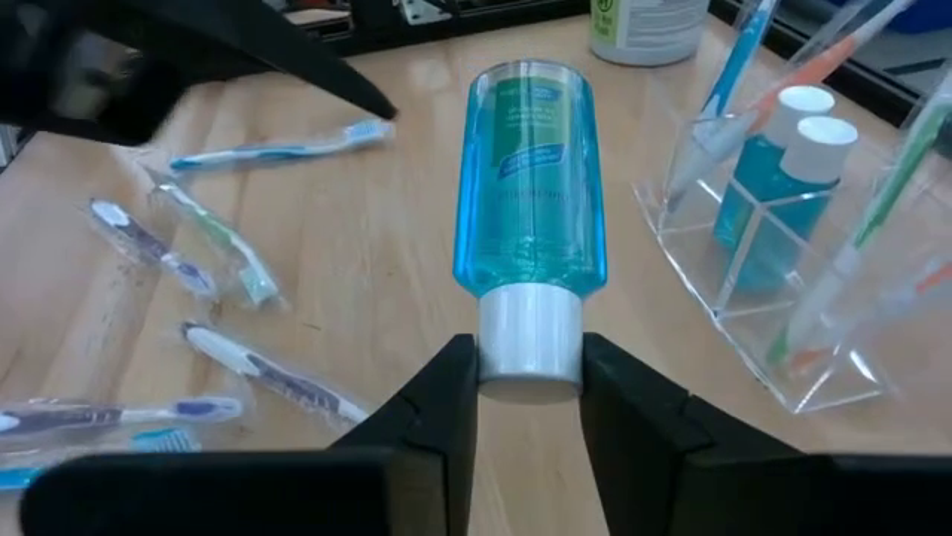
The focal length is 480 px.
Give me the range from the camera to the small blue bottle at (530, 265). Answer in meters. 0.101 meters or so.
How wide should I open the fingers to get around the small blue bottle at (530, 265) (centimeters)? About 3.4 centimeters.
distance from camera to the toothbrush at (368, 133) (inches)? I'd estimate 15.6 inches.
